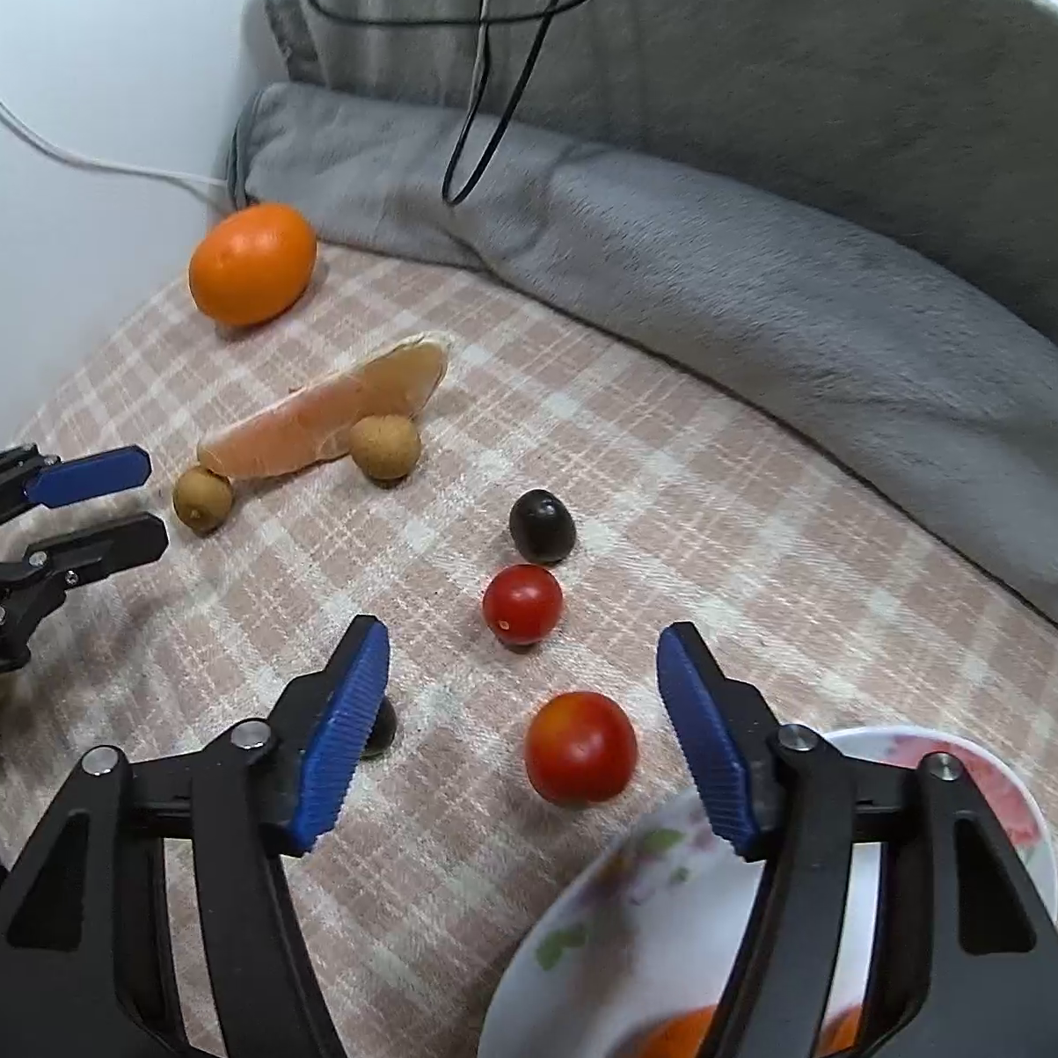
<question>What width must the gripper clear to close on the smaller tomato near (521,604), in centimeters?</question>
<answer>2.3 centimeters.</answer>
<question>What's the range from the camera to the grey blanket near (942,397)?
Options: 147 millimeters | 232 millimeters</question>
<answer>147 millimeters</answer>
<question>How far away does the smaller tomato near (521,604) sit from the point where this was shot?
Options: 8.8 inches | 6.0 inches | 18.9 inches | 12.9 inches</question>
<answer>6.0 inches</answer>
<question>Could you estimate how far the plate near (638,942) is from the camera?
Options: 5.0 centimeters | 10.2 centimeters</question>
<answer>10.2 centimeters</answer>
